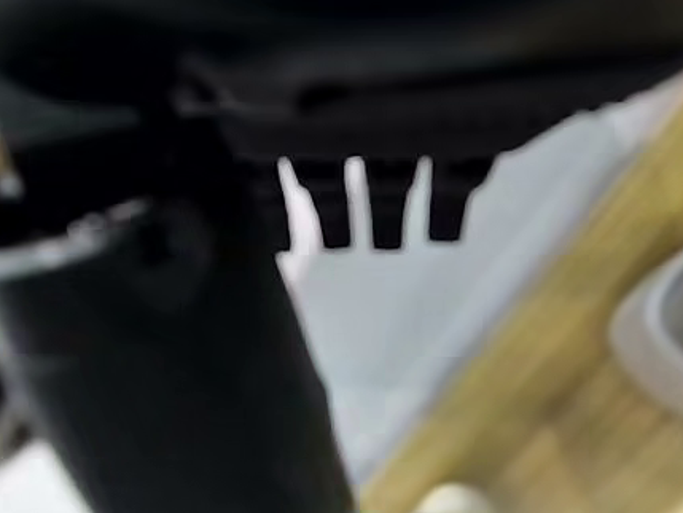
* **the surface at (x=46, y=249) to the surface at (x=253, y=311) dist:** 3 centimeters
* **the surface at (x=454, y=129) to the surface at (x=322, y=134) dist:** 2 centimeters
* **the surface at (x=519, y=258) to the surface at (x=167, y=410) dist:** 35 centimeters
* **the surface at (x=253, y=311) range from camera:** 7 centimeters
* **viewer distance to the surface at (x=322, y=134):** 7 centimeters
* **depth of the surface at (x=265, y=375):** 7 centimeters
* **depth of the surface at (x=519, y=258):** 38 centimeters
